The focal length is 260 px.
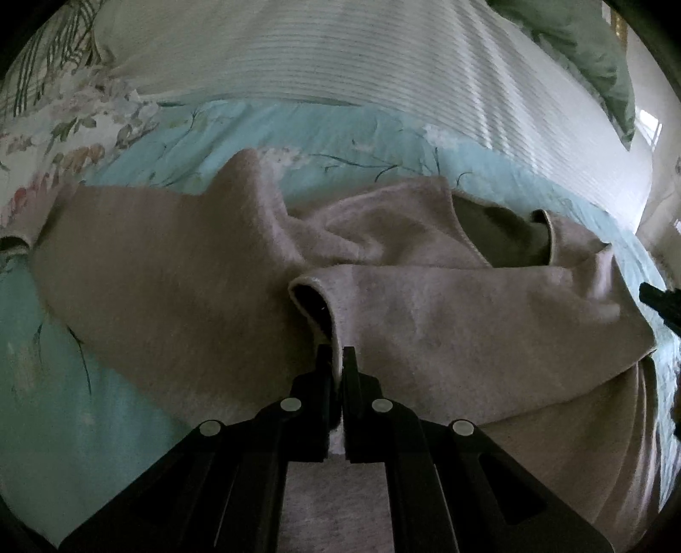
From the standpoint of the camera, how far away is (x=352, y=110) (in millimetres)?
317

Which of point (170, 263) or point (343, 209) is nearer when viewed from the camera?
point (170, 263)

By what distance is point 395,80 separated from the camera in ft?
0.944

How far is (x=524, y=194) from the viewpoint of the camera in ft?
0.992

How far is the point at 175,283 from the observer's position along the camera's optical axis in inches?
6.30

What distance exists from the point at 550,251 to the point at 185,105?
565 millimetres

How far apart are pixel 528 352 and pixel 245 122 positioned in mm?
389

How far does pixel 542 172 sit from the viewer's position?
14.00 inches

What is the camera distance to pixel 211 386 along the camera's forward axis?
0.433 feet

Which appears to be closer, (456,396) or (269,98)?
(456,396)

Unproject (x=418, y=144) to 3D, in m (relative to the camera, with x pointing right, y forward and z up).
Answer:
(0.109, 0.297, 0.184)

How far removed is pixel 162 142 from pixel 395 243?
319 millimetres

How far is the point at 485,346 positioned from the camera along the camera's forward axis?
14.8 cm

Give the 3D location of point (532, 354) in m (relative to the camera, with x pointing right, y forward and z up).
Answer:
(0.144, 0.149, -0.051)

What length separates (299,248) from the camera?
150mm

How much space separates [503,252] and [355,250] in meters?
0.163

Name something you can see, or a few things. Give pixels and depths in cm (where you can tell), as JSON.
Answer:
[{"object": "open cuff", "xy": [313, 298], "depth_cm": 13.0}, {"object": "white ribbed blanket", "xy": [341, 51]}, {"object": "green pillow", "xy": [596, 55]}, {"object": "pale pink fleece garment", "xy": [179, 255], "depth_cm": 17.0}, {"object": "floral patterned cover", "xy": [64, 119]}, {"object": "light blue floral bedsheet", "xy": [298, 132], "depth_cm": 27.8}]

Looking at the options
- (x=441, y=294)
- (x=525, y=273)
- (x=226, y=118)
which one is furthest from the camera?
(x=226, y=118)
